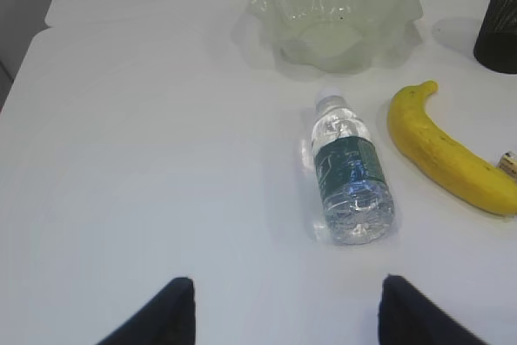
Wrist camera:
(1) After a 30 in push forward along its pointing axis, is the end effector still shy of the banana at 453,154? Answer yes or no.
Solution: No.
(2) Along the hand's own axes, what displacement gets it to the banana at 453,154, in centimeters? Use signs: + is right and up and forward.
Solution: (+15.9, -3.6, +28.7)
